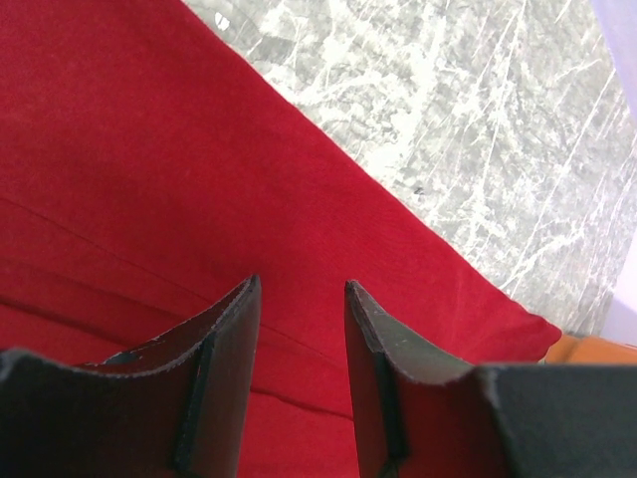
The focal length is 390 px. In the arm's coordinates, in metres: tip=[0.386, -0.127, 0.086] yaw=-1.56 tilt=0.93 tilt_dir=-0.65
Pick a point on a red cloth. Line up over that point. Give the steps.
Red cloth: at (162, 179)
Going straight down, the gripper lands at: (222, 255)
Offset right in the image ≈ -0.028 m
Offset up in the image ≈ 0.039 m
Image right, in the arm's axes = (cos(yaw), sin(yaw)) = (cos(-1.56), sin(-1.56)) = (0.011, -1.000)
Image up, in the arm's axes = (-sin(yaw), cos(yaw)) = (1.000, 0.011)
Move = offset right × image right + offset up × image up = -0.028 × (0.011, -1.000) + 0.039 × (1.000, 0.011) = (0.039, 0.028) m
Goal = tip + move = (0.386, -0.127) + (0.039, 0.028) = (0.425, -0.099) m
Length of the move = √(0.039² + 0.028²) = 0.048 m
Already lined up (within 0.02 m)? 0.048 ≥ 0.02, so no
